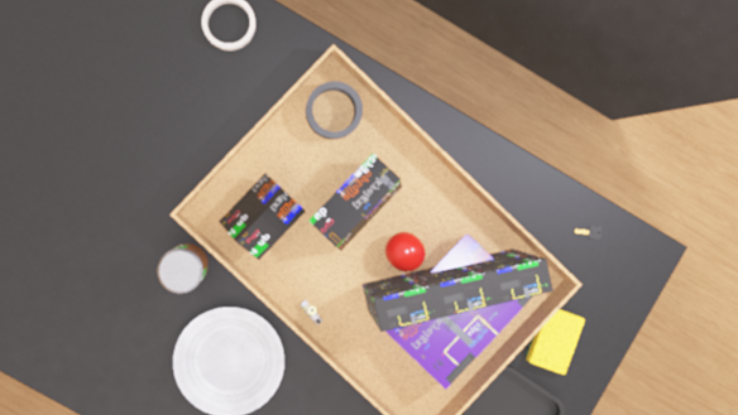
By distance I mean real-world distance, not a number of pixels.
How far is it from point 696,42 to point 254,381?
1032mm

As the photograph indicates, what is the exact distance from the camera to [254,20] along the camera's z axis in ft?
4.63

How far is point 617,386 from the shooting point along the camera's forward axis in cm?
236.4

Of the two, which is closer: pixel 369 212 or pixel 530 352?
pixel 369 212

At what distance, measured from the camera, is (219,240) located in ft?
4.73

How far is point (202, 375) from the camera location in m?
1.45

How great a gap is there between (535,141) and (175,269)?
1292 mm

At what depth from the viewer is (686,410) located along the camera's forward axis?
7.838 ft

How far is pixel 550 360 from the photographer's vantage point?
1486mm

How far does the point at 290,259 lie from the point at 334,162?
0.19 m

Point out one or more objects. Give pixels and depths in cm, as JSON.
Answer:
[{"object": "sponge", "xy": [555, 342], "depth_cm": 148.6}, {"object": "box", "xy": [455, 289], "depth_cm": 129.4}]

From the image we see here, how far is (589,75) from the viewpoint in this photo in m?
2.06

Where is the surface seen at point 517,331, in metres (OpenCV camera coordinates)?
(0.269, 0.225, 1.496)

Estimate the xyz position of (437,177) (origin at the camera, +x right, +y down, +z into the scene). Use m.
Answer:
(0.124, -0.055, 1.479)

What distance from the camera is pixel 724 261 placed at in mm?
2385

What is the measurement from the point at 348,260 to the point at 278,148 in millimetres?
237
